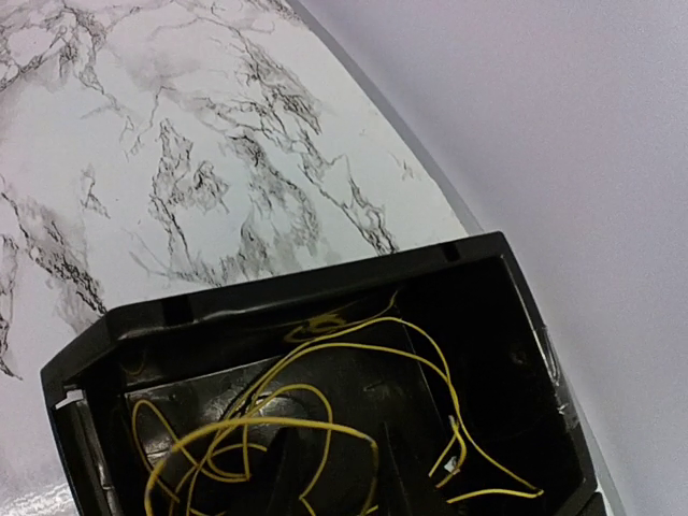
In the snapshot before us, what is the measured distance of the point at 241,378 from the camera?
0.498 ft

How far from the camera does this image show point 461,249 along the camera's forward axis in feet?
0.418

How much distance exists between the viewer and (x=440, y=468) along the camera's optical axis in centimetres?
16.3

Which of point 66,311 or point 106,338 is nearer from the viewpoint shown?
point 106,338

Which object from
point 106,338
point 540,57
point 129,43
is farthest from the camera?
point 129,43

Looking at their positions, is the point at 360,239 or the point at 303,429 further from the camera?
the point at 360,239

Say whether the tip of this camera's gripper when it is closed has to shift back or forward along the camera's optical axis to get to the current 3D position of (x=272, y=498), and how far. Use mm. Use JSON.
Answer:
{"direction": "back", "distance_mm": 19}

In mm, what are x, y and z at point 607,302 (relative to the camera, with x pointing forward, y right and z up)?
(207, 188, -32)

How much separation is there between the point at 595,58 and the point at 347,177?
17.6cm

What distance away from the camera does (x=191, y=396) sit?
0.141 meters

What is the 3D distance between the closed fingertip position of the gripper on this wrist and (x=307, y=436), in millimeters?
64

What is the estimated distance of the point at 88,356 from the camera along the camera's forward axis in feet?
0.265

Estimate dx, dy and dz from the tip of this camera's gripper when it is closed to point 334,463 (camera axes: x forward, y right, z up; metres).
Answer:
(0.055, -0.001, -0.041)

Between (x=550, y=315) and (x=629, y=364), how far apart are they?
0.075m

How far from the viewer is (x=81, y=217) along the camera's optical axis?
6.15 inches

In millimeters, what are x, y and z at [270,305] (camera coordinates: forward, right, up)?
(93, -16, -13)

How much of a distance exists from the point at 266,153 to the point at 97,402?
0.542ft

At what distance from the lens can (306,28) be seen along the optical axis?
0.984 feet

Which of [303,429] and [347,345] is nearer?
[303,429]

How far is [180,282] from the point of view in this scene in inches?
6.46

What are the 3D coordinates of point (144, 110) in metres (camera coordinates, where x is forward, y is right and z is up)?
(0.198, -0.118, 0.090)

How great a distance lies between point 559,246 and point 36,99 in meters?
0.367

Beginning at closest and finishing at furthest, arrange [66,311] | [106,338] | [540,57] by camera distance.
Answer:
[106,338]
[66,311]
[540,57]

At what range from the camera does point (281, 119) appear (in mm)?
233

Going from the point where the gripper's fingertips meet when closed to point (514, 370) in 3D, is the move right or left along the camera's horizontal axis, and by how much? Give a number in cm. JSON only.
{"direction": "right", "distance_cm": 7.1}

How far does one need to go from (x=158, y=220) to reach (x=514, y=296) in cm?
16.6

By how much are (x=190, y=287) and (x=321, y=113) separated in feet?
0.507
